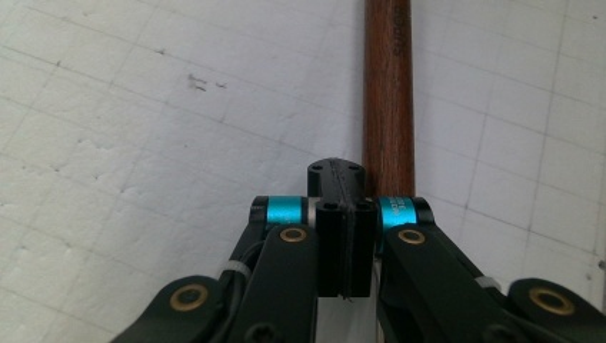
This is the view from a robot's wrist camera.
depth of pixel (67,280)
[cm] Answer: Approximately 10.3 cm.
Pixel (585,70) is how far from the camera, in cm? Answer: Approximately 12.9 cm.
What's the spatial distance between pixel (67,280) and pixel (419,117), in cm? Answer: Approximately 13.8 cm.
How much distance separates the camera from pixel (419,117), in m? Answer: Approximately 0.121 m.
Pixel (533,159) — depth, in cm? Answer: Approximately 11.8 cm.
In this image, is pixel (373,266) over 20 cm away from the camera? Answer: No.
